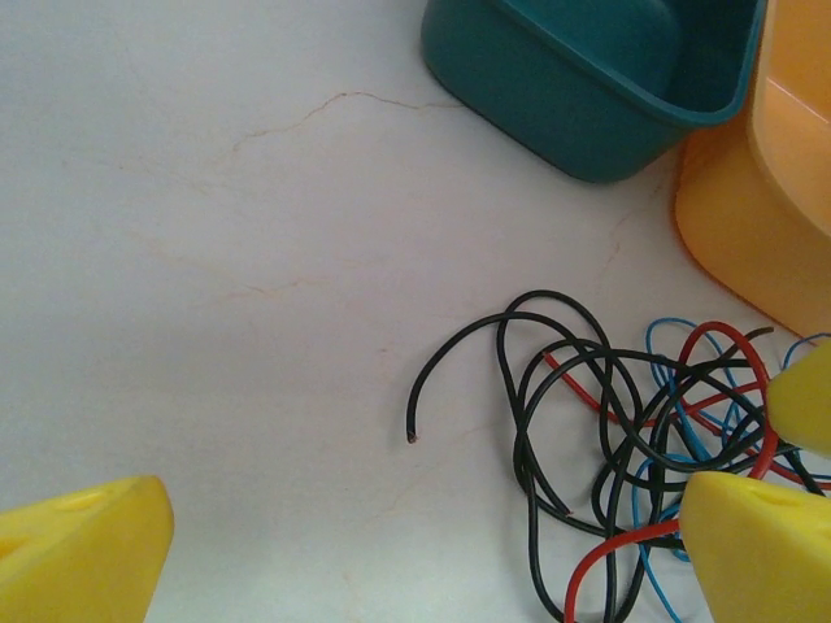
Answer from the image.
For the teal bin near [599, 83], the stationary target, which direction must the orange bin near [755, 182] be moved horizontally in the image?
A: left
B: right
A: left

I need the image direction: is the teal bin near [599, 83] up or down from the orange bin near [755, 182] in this shot?
A: up
B: down
A: up

If the gripper moves 90 mm straight forward, do its fingertips overshoot the position level with the orange bin near [755, 182]?
A: No
B: Yes
A: No

